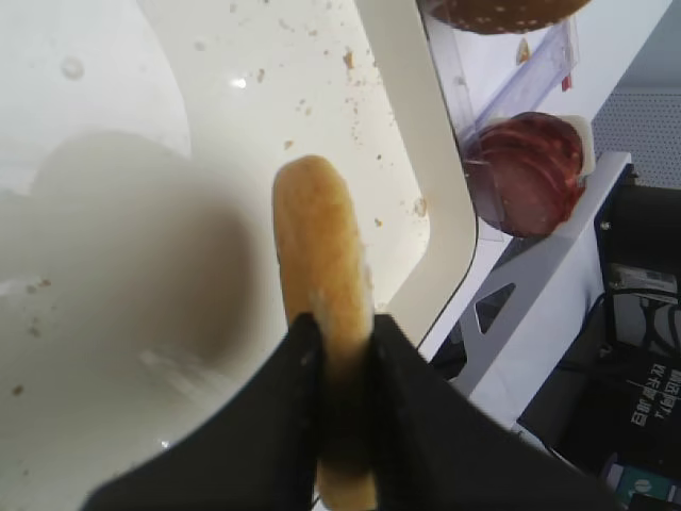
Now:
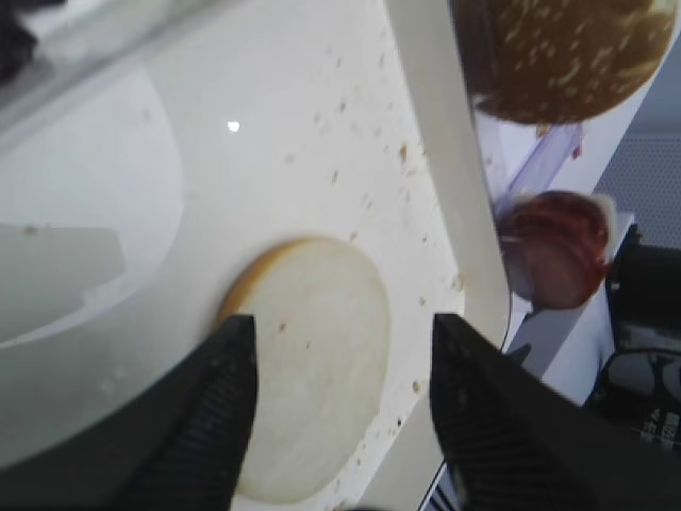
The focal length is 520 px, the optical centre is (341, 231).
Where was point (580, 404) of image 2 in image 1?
[563, 348]
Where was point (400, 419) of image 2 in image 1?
hidden
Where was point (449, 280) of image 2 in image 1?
[411, 204]
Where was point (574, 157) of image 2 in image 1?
[563, 88]
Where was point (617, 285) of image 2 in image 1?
[607, 225]
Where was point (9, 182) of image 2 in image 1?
out of view
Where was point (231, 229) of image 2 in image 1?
[131, 122]
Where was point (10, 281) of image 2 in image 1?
out of view
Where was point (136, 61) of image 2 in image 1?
out of view
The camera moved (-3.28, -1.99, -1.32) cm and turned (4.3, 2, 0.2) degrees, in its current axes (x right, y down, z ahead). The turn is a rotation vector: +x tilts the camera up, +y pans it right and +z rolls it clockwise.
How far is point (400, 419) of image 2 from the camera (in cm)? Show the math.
Same point in image 1: hidden, so can't triangulate
Estimated depth ≈ 26.7 cm
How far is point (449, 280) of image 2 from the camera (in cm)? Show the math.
Same point in image 1: (411, 204)
Lens distortion: small
Corrected for the turn = (411, 204) rotated by (-4.3, -2, -0.2) degrees = (392, 243)
Disparity in x = 392 - 449 = -57 px
Pixels from centre = 392 - 341 = 51 px
Depth = (focal length * move right - pixels from centre * move ahead) / disparity = (520 * (-3.28) - 51 * (-1.32)) / (-57) = (-1705.6 - (-67.32)) / (-57) = -1638.28 / (-57) = 28.7 cm
